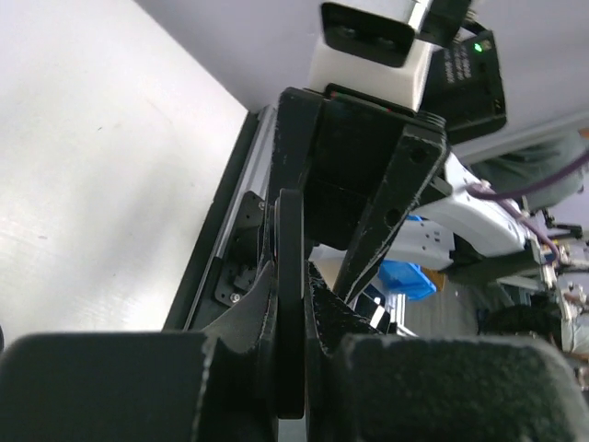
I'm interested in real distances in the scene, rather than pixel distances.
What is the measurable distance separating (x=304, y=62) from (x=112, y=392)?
66.4 cm

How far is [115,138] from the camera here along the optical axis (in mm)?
463

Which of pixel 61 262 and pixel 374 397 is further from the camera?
pixel 61 262

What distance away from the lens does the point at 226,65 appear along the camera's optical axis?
64.4cm

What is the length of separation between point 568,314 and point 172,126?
419.8 centimetres

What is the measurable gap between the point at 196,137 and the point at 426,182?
1.496 ft

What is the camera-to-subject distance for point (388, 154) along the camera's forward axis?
189mm

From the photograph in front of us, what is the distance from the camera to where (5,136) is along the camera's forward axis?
0.37 m

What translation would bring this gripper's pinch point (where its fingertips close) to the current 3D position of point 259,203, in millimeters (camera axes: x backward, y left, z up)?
(-476, 62, 58)

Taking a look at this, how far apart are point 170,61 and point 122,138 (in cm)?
17.0

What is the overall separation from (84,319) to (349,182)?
13.59 inches

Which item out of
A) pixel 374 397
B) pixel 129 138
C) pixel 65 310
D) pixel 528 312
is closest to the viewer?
pixel 374 397

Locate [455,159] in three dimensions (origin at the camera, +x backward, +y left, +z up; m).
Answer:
(-0.362, -0.160, 0.068)

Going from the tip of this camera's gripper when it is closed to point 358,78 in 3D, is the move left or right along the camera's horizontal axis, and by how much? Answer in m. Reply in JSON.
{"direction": "right", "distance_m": 0.033}

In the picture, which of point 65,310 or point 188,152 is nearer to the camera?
point 65,310

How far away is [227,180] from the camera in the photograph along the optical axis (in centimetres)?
59.7

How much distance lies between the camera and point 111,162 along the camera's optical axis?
1.488 feet

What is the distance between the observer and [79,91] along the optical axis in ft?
1.45

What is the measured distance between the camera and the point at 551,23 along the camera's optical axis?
0.49m

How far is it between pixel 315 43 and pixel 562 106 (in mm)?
424

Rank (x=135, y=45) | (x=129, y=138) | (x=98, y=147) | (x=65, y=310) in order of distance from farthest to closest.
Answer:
(x=135, y=45) > (x=129, y=138) > (x=98, y=147) > (x=65, y=310)

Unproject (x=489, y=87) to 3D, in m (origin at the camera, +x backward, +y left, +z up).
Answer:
(-0.227, -0.122, 0.088)

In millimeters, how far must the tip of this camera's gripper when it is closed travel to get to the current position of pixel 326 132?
80

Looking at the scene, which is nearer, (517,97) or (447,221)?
(447,221)

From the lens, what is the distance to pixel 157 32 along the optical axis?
0.55m

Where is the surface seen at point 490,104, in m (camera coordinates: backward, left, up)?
(-0.232, -0.126, 0.079)

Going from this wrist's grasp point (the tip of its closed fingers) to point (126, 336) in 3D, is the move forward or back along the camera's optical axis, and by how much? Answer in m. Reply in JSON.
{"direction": "back", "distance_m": 0.115}
